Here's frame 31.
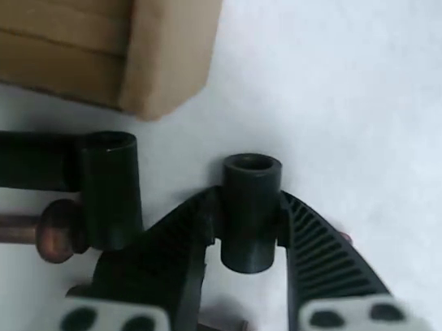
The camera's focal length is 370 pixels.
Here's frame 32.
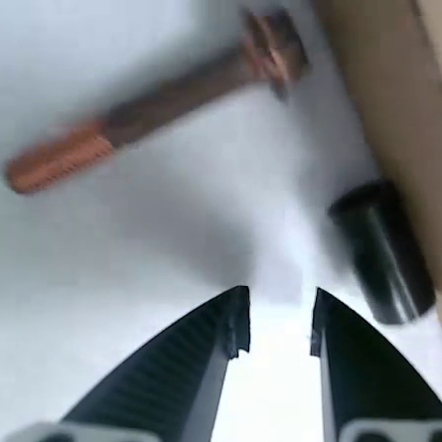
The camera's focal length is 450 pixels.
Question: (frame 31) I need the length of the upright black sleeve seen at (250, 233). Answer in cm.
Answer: 4.3 cm.

